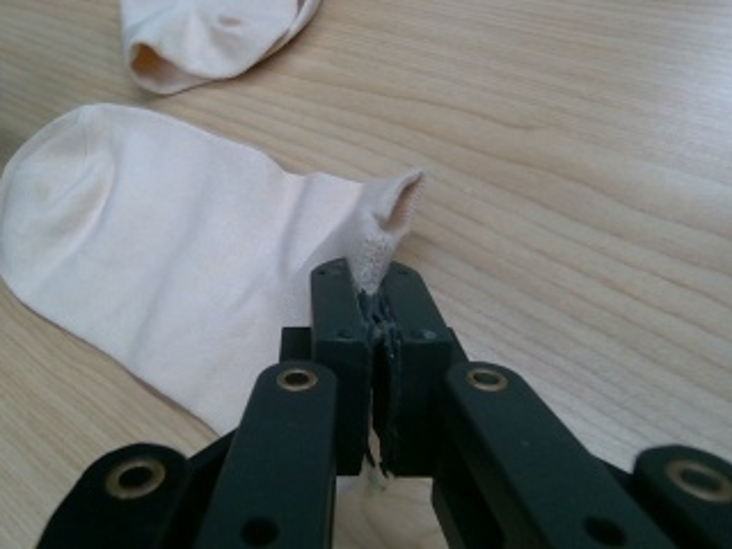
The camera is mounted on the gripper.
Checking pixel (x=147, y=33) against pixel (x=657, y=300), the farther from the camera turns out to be pixel (x=147, y=33).
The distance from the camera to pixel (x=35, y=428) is 13.7 centimetres.
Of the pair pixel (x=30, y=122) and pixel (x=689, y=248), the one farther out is pixel (x=30, y=122).
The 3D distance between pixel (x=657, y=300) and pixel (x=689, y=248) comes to 2.0 centimetres.
